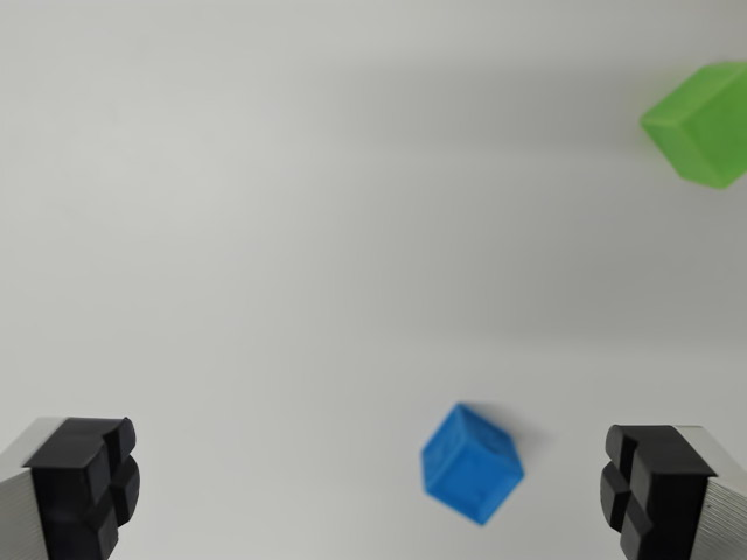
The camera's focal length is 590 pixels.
Set the gripper width for the small blue plastic cube at <472, 463>: how wide is it? No need to be exact.
7 cm

i need the depth for the plain white tabletop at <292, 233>
No need to be exact.
43 cm

Tell me the distance from the camera to the green plastic cube at <702, 124>. No need to be exact.
36 cm

Give an estimate of the distance between the green plastic cube at <702, 124> and the small blue plastic cube at <472, 463>. No need to be exact.
27 cm

